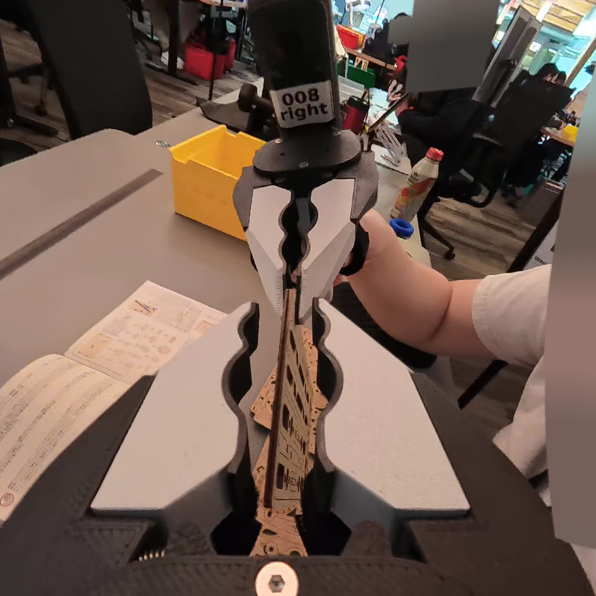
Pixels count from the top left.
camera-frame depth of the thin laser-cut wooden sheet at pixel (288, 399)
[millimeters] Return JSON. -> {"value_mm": 147}
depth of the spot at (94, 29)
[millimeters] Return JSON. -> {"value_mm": 931}
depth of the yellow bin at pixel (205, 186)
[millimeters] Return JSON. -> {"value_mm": 580}
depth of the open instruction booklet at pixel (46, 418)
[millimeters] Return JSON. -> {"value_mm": 276}
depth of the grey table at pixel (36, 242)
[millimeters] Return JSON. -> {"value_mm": 465}
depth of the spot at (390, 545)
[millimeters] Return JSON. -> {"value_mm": 62}
